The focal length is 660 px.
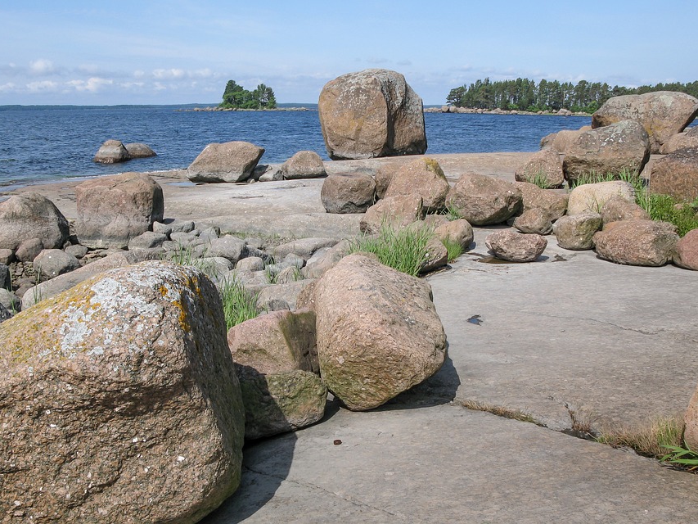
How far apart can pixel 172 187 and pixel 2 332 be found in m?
13.9

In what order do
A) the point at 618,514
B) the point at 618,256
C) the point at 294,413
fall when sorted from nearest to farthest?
the point at 618,514
the point at 294,413
the point at 618,256

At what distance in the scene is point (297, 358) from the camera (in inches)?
169

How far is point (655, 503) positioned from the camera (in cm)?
274

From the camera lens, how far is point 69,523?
267 centimetres

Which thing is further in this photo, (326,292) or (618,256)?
(618,256)

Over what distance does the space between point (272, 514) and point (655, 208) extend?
7.26m

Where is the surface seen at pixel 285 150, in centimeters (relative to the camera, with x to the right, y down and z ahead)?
(-328, -581, 3419)

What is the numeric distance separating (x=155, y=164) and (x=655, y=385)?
91.6 ft

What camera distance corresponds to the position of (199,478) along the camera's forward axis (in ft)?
9.11

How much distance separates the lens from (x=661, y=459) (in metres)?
3.13

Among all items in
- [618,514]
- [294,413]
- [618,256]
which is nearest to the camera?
[618,514]

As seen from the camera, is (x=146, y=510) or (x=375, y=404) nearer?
(x=146, y=510)

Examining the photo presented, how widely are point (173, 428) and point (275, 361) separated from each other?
152 cm

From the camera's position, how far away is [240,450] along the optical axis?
3153 millimetres

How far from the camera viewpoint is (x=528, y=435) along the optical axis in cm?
346

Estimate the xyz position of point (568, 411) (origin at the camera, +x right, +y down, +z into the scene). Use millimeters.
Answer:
(1223, 833, 3698)

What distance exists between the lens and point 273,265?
27.3 ft

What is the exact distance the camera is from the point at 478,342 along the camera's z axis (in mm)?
4934

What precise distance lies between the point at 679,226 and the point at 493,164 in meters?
8.33

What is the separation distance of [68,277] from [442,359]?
17.8ft

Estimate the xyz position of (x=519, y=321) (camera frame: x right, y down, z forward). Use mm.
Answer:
(1375, 479, 5348)
